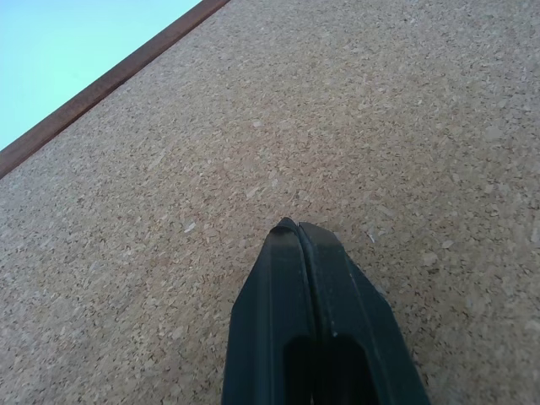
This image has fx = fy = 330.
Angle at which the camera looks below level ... 53°
